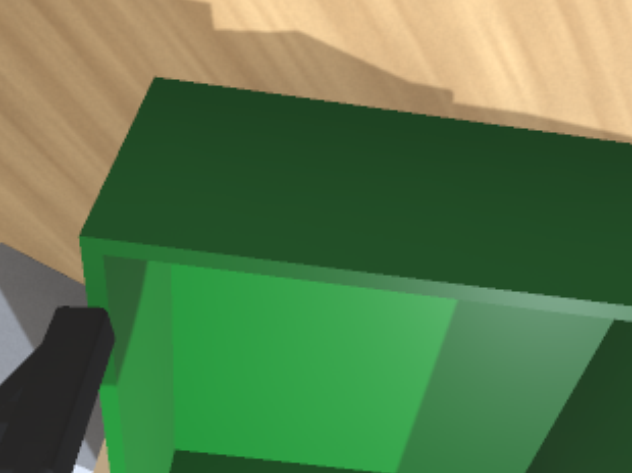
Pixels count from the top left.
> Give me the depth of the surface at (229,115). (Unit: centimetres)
13 cm.
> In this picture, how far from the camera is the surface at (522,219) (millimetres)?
118 mm.
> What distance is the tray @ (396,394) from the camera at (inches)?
8 in.
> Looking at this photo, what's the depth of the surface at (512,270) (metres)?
0.11 m.
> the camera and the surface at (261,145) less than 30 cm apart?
Yep.
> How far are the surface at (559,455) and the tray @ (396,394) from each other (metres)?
0.05 m.
